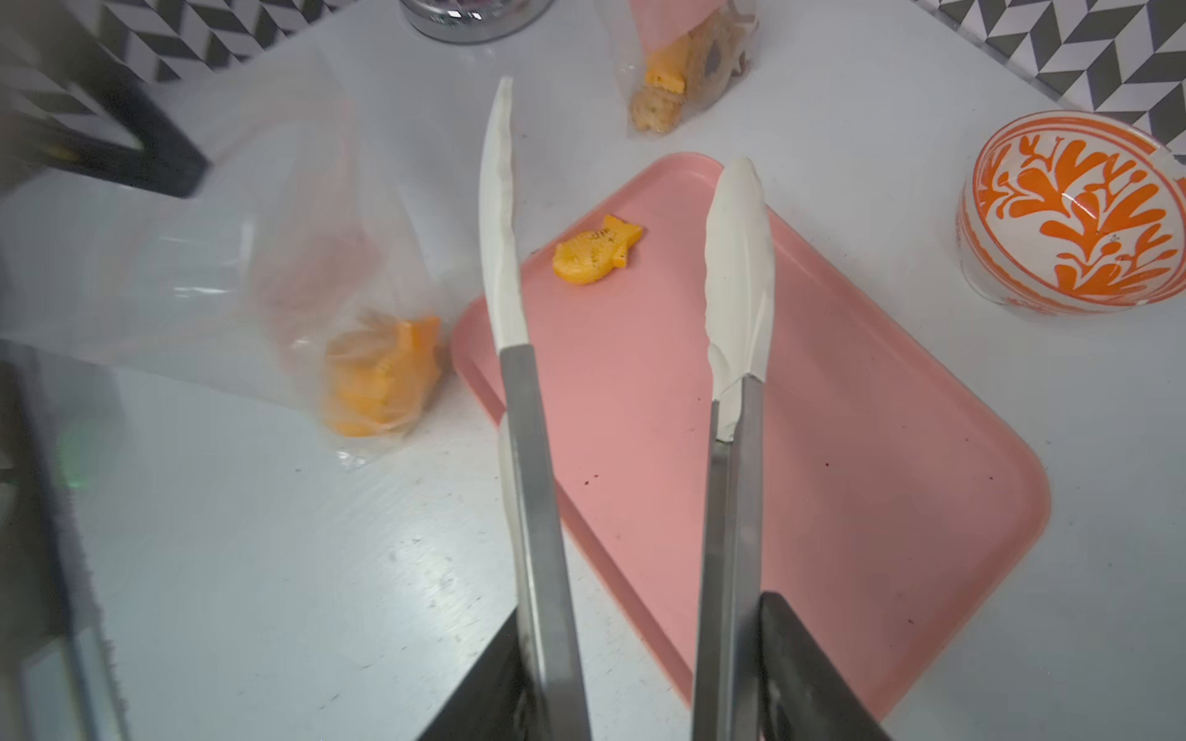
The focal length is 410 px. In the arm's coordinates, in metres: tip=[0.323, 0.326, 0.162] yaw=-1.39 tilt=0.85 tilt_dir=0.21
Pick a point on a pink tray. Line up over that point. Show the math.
Pink tray: at (834, 480)
Spot straight below the gripper: (632, 588)
Offset right in the image ≈ 0.115 m
Offset up in the image ≈ 0.054 m
Image right, in the arm's axes = (cos(yaw), sin(yaw)) = (cos(-1.39), sin(-1.39)) = (0.180, -0.984)
Image up, in the arm's axes = (-sin(yaw), cos(yaw)) = (0.984, 0.180)
Move = offset right × image right + offset up × image up = 0.115 × (0.180, -0.984) + 0.054 × (0.984, 0.180) = (0.074, -0.103) m
Goal = tip + move = (0.323, 0.326) + (0.074, -0.103) = (0.397, 0.223) m
Distance to move = √(0.074² + (-0.103)²) = 0.127 m
Lined up to begin with (within 0.02 m)? 0.127 ≥ 0.02, so no
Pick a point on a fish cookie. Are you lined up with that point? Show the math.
Fish cookie: at (597, 252)
Spot straight below the gripper: (632, 588)
Offset right in the image ≈ -0.022 m
Offset up in the image ≈ 0.193 m
Image right, in the arm's axes = (cos(yaw), sin(yaw)) = (cos(-1.39), sin(-1.39)) = (0.180, -0.984)
Image up, in the arm's axes = (-sin(yaw), cos(yaw)) = (0.984, 0.180)
Move = offset right × image right + offset up × image up = -0.022 × (0.180, -0.984) + 0.193 × (0.984, 0.180) = (0.186, 0.056) m
Goal = tip + move = (0.323, 0.326) + (0.186, 0.056) = (0.509, 0.382) m
Distance to move = √(0.186² + 0.056²) = 0.194 m
Lined up (within 0.02 m)? 0.194 ≥ 0.02, so no
